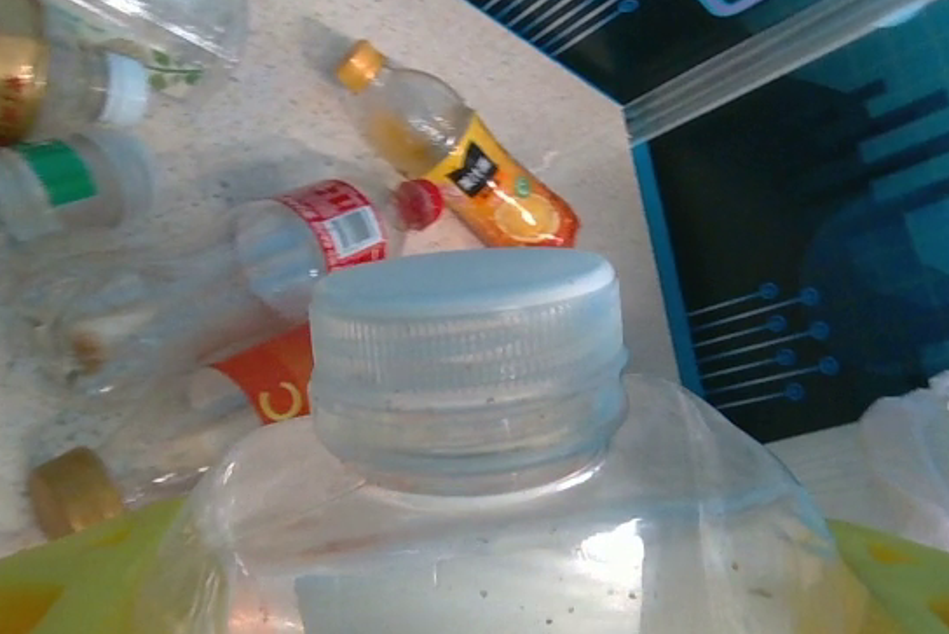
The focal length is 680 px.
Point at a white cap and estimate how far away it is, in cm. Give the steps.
Location: (128, 77)
Endpoints: (122, 125), (128, 57)
Apparent span = sqrt((128 - 122)**2 + (125 - 57)**2) = 68 px
Real span ~ 2.9 cm
Distance = focal length * real span / apparent span = 680 * 2.9 / 68 = 29.0 cm
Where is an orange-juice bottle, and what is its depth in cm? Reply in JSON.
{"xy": [417, 123], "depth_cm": 43.3}
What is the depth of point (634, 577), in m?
0.08
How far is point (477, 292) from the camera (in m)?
0.08
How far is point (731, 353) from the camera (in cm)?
74.9
